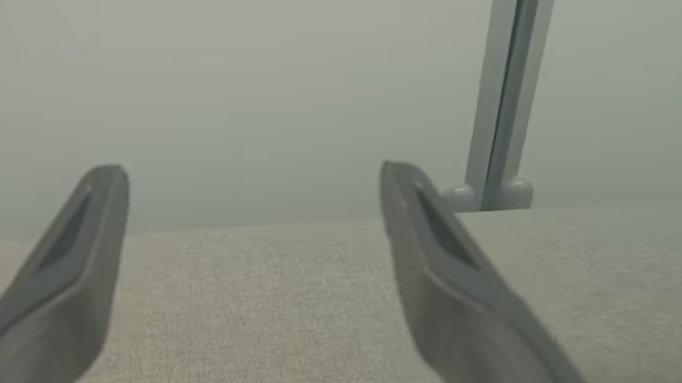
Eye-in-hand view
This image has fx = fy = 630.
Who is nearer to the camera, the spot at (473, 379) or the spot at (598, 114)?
For the spot at (473, 379) versus the spot at (598, 114), closer to the camera is the spot at (473, 379).
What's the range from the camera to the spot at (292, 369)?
Measured from the camera, the spot at (292, 369) is 293 mm away.
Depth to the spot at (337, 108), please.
Judging by eye, the spot at (337, 108) is 674 mm from the camera.
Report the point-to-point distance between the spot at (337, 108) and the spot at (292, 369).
From the spot at (337, 108) to the spot at (292, 369) it is 418 mm.
